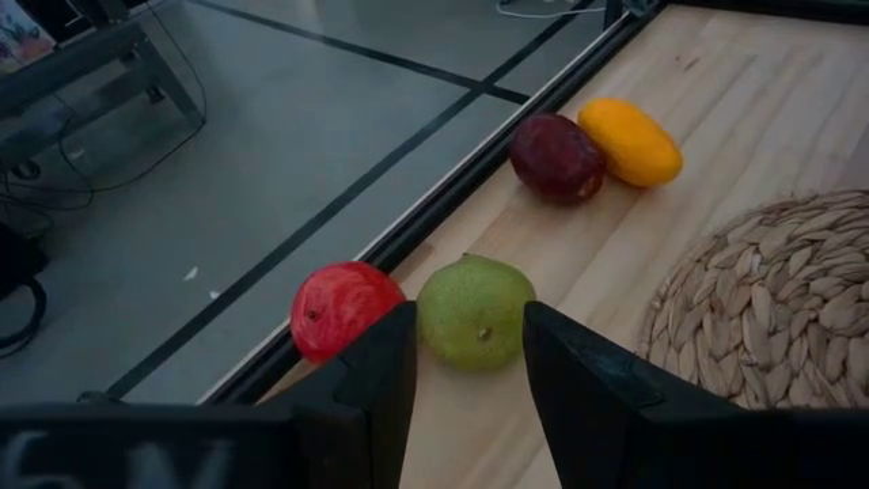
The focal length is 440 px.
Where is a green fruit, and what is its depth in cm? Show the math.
Pixel: (475, 294)
Opposite edges: (457, 367), (486, 258)
Size in the image = sqrt((486 - 457)^2 + (367 - 258)^2) = 113 px
Real size ≈ 7.3 cm
Distance from the camera = focal length * real size / size in the image = 440 * 7.3 / 113 = 28.4 cm
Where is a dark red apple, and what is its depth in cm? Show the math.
Pixel: (348, 294)
Opposite edges: (293, 339), (377, 270)
Size in the image = sqrt((377 - 293)^2 + (339 - 270)^2) = 109 px
Real size ≈ 7.1 cm
Distance from the camera = focal length * real size / size in the image = 440 * 7.1 / 109 = 28.7 cm
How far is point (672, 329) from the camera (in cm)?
29.2
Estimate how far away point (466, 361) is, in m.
0.281
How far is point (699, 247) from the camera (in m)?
0.327
